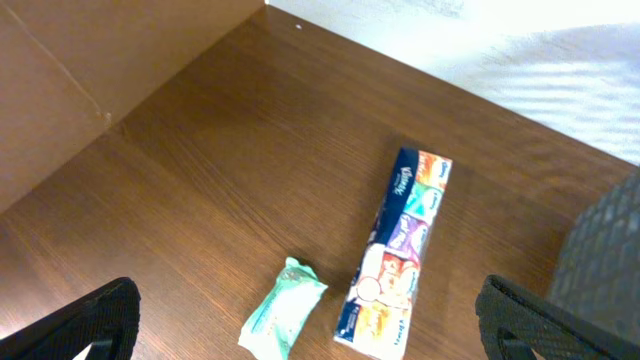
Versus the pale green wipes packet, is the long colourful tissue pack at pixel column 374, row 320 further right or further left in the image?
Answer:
right
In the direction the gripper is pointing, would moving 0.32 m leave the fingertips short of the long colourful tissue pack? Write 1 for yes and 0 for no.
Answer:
0
